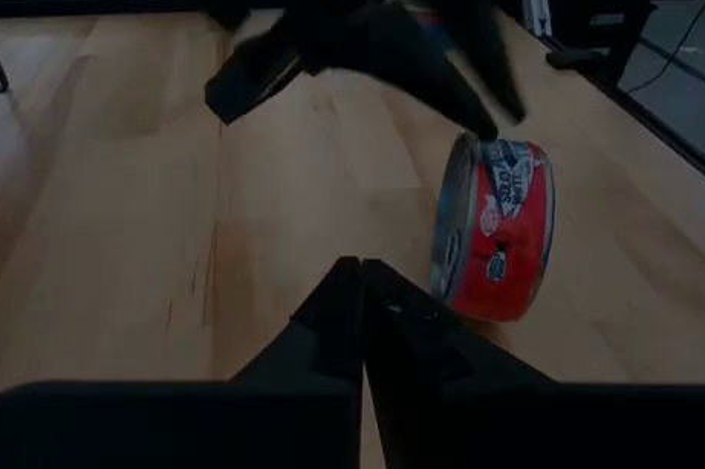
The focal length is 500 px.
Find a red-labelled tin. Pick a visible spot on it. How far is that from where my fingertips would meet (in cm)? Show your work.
Where the fingertips would meet: at (369, 285), depth ~ 11.0 cm
Red-labelled tin: at (494, 219), depth ~ 19.0 cm
Forward = object depth - fingertip depth = 19.0 - 11.0 = 8.0 cm
Right of the fingertips ~ 5.6 cm
Down from the fingertips ~ -1.1 cm
Distance = sqrt(forward**2 + right**2 + down**2) = sqrt(8.0**2 + 5.6**2 + (-1.1)**2) = 9.8 cm
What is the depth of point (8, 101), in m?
0.394
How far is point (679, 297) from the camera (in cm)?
25.3
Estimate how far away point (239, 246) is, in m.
0.274
